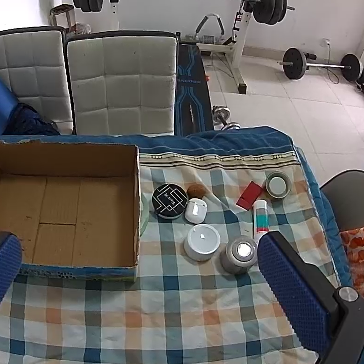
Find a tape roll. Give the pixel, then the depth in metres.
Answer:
[278, 186], 0.645 metres

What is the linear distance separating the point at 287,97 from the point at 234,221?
186.5 centimetres

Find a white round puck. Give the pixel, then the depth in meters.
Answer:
(202,241), 0.544 meters

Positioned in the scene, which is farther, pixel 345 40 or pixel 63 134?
pixel 345 40

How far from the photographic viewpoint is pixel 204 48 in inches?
86.83

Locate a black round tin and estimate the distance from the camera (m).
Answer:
(168, 201), 0.595 m

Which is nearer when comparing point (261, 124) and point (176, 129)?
point (176, 129)

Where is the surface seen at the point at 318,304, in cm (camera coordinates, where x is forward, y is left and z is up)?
(7.7, -4.4, -3.9)

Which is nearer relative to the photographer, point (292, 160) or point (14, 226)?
point (14, 226)

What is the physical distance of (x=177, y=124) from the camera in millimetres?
1628

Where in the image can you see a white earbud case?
(196, 211)

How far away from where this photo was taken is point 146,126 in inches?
43.61

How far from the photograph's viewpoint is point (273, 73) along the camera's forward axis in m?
2.317

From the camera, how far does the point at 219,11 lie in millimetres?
2024

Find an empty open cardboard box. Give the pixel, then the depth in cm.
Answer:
[53,204], 56.2 cm

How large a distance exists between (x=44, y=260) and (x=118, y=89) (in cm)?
68.4

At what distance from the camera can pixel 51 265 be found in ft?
1.286

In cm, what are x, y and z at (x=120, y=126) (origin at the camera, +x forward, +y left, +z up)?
(108.7, 23.9, 21.4)

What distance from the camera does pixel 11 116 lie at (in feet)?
3.139

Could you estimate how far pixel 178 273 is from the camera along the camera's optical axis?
527mm

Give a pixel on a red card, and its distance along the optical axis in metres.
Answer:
[248,194], 0.642 metres

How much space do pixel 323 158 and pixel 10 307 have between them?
191.1 cm

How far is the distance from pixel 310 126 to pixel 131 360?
1987mm
